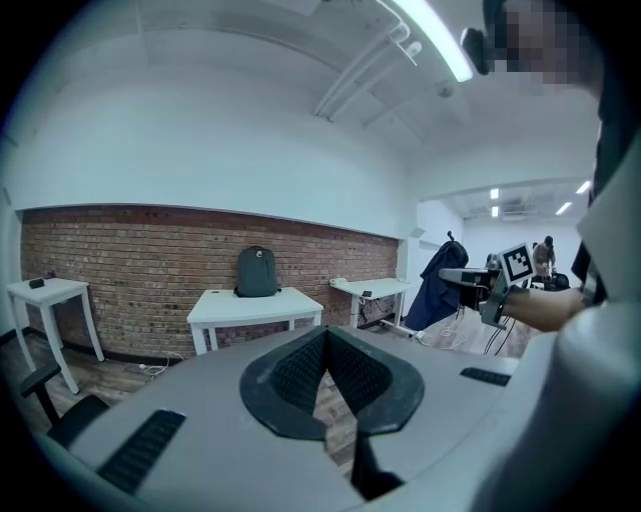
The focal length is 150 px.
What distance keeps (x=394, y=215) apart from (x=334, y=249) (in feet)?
3.74

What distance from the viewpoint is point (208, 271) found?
1084 millimetres

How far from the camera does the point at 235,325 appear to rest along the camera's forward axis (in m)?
0.70

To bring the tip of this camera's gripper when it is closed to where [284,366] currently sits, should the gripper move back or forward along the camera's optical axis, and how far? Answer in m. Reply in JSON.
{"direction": "back", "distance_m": 0.045}

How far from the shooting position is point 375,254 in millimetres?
2119

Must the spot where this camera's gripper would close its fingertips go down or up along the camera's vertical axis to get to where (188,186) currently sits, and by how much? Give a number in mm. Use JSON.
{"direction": "up", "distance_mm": 563}

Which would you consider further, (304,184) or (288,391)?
(304,184)

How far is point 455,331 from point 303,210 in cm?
262.9

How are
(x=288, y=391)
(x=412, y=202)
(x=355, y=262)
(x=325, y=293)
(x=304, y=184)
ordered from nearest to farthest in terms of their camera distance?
(x=288, y=391) < (x=304, y=184) < (x=325, y=293) < (x=355, y=262) < (x=412, y=202)

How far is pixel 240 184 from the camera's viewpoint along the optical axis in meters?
1.07

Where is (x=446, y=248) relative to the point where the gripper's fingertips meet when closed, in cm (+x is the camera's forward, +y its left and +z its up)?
(17.2, -26.9, 6.6)

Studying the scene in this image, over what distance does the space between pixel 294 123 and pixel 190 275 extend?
174.1cm

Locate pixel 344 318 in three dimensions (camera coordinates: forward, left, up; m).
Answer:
(1.843, -0.283, -0.831)

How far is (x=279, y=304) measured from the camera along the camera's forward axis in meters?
0.95

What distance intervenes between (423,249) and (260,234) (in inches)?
115.32

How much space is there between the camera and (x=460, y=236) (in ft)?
12.44

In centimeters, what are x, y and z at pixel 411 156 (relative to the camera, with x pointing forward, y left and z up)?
(231.5, -168.0, 184.8)

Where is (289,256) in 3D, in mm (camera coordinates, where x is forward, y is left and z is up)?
(1466, 316, -24)

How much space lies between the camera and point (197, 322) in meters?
0.61

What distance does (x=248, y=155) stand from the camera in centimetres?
107.1

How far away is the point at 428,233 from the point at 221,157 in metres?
3.31

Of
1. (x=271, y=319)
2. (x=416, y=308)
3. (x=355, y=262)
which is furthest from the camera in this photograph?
(x=355, y=262)

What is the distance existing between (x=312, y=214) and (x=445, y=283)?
4.197 feet

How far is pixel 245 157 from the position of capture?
1060 mm

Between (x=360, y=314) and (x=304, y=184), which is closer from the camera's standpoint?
(x=304, y=184)

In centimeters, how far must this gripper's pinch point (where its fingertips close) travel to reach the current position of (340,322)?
190.1

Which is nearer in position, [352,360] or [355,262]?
[352,360]
